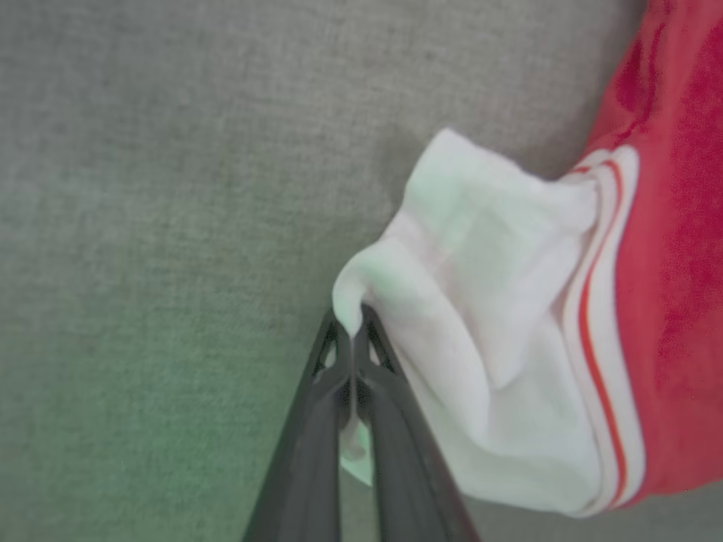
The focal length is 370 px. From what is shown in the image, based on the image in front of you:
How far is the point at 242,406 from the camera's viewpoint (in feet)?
0.344

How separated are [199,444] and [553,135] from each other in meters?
0.141

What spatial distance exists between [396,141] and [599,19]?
0.278 feet

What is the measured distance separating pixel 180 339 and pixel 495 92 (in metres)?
0.116

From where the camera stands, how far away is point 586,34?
0.118 metres

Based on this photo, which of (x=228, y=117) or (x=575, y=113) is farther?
(x=575, y=113)

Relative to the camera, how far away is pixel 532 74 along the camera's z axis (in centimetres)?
11.4

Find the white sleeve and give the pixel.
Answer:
(476, 300)

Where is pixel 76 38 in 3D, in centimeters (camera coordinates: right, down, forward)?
(-7.4, -6.1, 9.0)

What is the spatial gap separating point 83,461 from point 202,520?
3.8cm

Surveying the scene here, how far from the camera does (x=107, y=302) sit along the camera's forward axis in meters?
0.095

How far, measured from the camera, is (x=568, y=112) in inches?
4.61

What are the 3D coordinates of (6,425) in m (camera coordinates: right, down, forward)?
(-0.094, 0.041, 0.093)

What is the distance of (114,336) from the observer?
0.315ft

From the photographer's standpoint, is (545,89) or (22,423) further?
(545,89)

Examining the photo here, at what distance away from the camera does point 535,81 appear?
4.51 inches

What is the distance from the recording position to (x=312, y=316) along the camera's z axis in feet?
0.344

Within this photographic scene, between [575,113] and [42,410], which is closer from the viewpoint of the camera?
[42,410]
